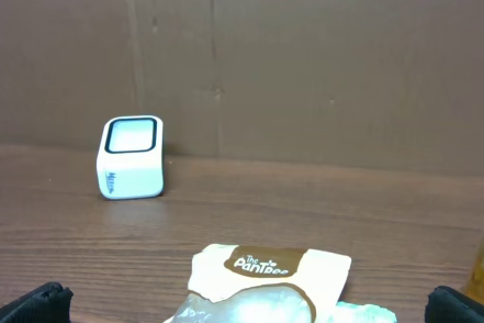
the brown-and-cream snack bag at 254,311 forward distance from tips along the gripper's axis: 132 millimeters.
